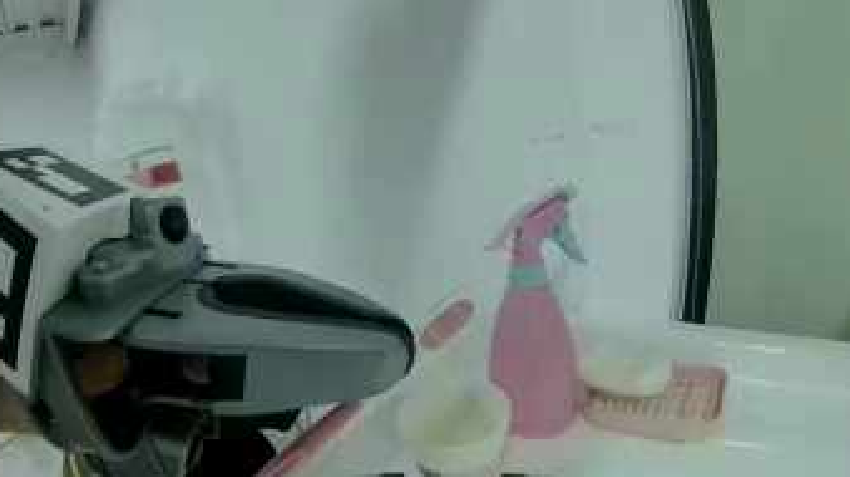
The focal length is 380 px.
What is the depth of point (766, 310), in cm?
40.0
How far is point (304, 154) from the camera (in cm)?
65.8
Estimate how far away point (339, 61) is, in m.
0.523
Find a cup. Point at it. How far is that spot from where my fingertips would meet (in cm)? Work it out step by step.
Where the fingertips would meet: at (423, 463), depth ≈ 10.7 cm
Cup: at (452, 423), depth ≈ 23.7 cm
Ahead = object depth − fingertip depth = 23.7 − 10.7 = 13.0 cm
Right of the fingertips ≈ 1.1 cm
Down from the fingertips ≈ 3.6 cm
Straight-line distance = √(ahead² + right² + down²) = √(13.0² + 1.1² + 3.6²) = 13.5 cm
